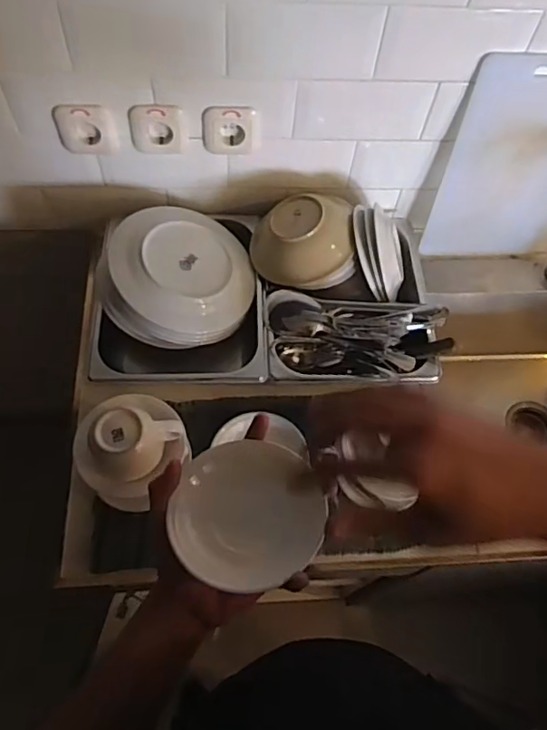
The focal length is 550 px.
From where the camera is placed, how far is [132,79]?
73.7 cm

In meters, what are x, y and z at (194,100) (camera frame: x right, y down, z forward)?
(-0.111, -0.373, 0.770)

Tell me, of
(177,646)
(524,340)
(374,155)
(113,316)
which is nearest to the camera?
(177,646)

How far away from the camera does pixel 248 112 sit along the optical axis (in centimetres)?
79.0

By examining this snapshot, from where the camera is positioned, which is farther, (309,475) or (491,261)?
(491,261)

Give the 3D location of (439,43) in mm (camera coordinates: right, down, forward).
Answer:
(219, -424, 723)

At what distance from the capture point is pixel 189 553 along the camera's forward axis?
18.49 inches

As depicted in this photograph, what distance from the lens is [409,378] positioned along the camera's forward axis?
836 mm

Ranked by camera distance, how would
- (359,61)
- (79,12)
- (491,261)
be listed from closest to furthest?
1. (79,12)
2. (359,61)
3. (491,261)

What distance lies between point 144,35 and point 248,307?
391mm

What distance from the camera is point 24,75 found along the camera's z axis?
0.718m

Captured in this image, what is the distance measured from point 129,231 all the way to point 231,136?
0.210 metres

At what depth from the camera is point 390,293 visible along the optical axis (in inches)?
33.77

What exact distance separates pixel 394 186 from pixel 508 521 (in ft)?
2.455

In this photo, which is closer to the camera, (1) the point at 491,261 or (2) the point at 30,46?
(2) the point at 30,46

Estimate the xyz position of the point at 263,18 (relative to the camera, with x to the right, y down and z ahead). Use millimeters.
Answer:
(-12, -432, 682)

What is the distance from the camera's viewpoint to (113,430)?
0.661 m

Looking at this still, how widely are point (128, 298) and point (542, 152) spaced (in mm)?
684

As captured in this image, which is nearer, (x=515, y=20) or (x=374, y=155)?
(x=515, y=20)

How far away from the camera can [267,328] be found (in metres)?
0.849

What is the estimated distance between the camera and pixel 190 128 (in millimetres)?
806

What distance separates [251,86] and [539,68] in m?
0.400

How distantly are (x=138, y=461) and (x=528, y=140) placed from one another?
2.471 feet
